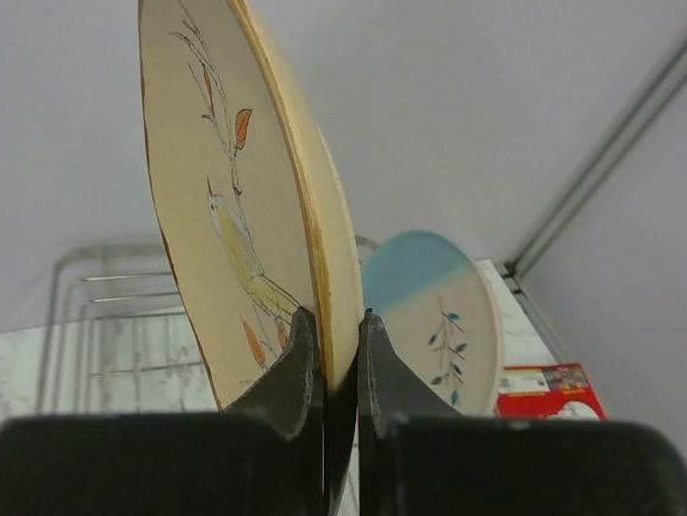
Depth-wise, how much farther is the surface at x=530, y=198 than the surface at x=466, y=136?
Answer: 13.5 centimeters
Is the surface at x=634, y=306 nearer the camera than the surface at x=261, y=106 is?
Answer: Nope
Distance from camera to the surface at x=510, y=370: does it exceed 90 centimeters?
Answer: Nope
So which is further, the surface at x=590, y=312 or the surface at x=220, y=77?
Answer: The surface at x=590, y=312
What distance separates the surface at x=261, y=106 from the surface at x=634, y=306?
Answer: 58.4 centimeters
